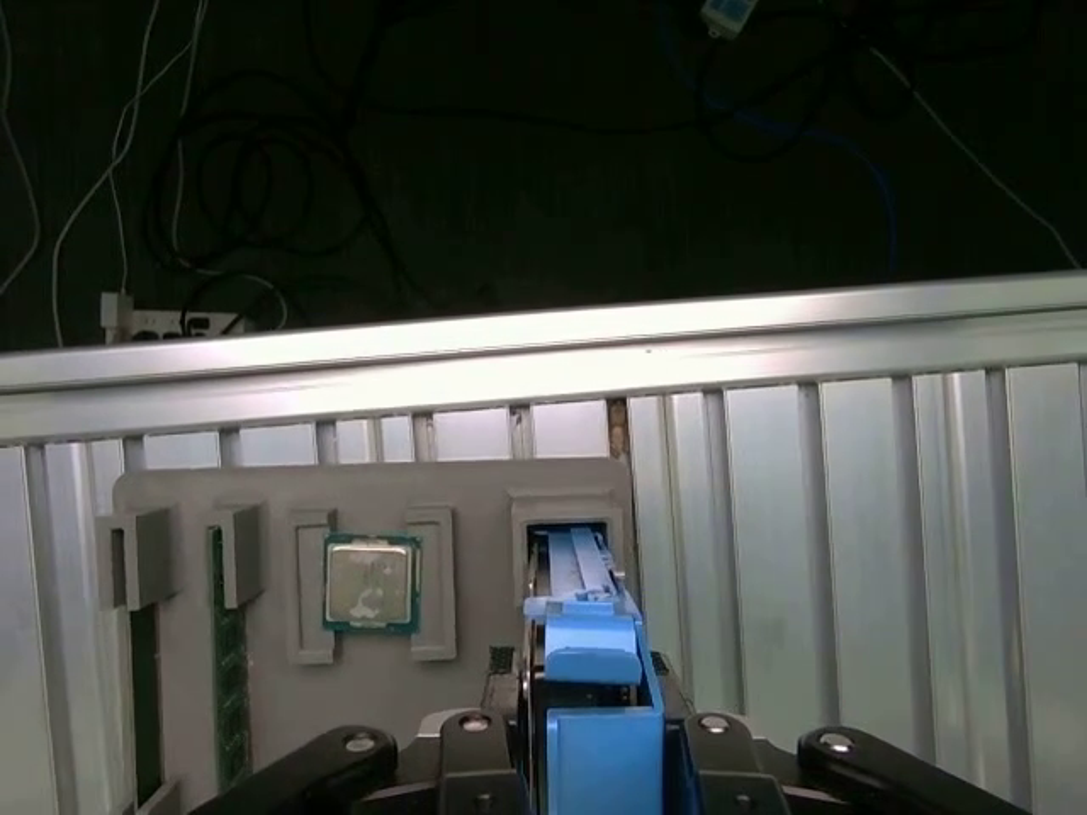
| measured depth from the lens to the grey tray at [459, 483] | 11 in |
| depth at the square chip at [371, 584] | 10 in |
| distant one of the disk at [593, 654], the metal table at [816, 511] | The metal table |
